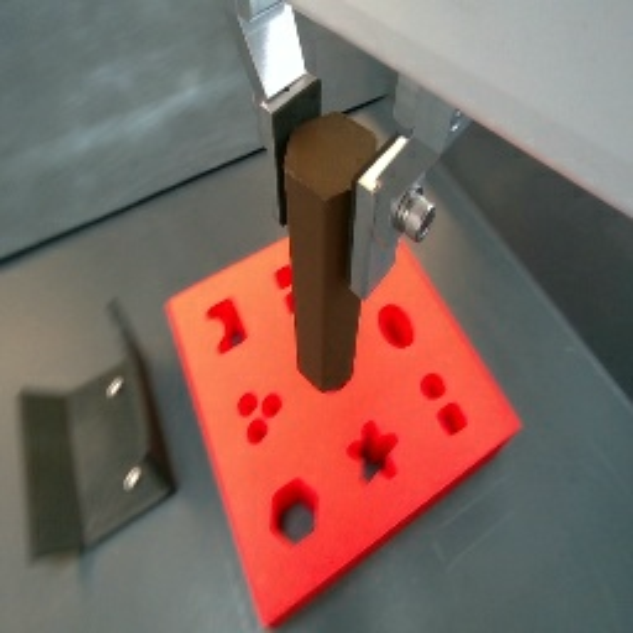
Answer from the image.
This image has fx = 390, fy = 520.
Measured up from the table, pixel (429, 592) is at 0.0 cm.
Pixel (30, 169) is 4.7 cm above the table.
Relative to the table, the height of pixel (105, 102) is 7.2 cm.
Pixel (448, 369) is 4.9 cm above the table.
